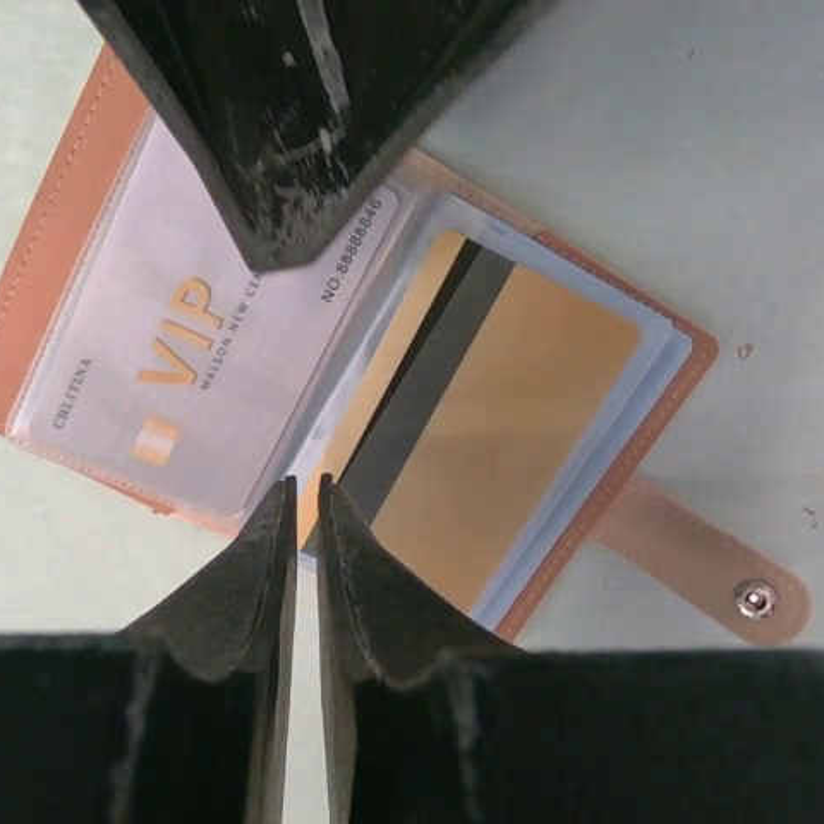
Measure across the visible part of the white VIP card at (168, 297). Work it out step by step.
Actual size: about 5.7 cm
Opposite edges: (87, 259), (315, 368)
Size in the image = sqrt((315 - 87)^2 + (368 - 259)^2) = 253 px
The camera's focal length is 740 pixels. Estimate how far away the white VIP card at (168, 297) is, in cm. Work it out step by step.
Distance = focal length * actual size / size in the image = 740 * 5.7 / 253 = 16.7 cm
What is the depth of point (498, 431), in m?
0.178
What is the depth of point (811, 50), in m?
0.165
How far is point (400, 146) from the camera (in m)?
0.109
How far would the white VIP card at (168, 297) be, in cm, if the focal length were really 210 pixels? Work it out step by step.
Distance = focal length * actual size / size in the image = 210 * 5.7 / 253 = 4.7 cm
